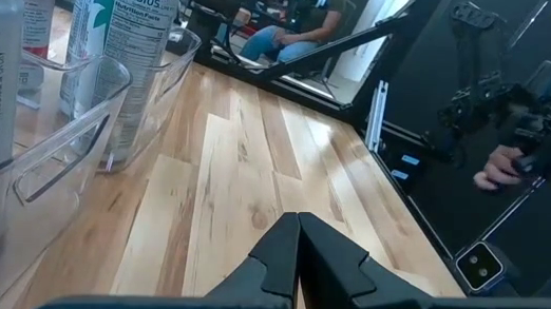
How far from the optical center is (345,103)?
758 millimetres

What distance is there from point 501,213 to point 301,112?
2012 millimetres

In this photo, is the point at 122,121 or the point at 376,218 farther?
the point at 376,218

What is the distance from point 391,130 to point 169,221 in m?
0.63

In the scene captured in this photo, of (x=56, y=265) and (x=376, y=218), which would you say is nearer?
(x=56, y=265)

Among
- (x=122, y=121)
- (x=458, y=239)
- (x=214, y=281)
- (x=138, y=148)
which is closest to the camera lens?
(x=214, y=281)

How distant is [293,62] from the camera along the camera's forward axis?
0.68 m

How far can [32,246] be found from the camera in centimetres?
18.9

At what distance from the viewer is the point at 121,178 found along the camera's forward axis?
0.956ft

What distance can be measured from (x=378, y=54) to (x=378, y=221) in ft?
1.29

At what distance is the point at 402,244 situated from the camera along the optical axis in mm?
412

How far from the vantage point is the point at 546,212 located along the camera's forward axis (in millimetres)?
1879

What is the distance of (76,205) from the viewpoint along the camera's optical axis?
245mm

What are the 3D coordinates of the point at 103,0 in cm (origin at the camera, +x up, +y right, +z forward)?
(10.4, -11.6, 23.3)

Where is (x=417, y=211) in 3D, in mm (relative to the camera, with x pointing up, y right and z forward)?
(-86, 215, 515)

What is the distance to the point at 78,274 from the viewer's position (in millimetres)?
203

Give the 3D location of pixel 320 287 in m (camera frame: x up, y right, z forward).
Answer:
(-0.030, 0.010, 0.077)

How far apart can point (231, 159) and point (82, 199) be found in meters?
0.18

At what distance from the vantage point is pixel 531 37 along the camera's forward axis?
7.543 feet

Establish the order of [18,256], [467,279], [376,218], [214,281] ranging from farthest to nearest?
[376,218] > [467,279] > [214,281] > [18,256]

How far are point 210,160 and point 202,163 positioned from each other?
14 mm

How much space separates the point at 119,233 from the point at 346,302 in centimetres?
22.3

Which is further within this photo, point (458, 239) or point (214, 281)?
point (458, 239)
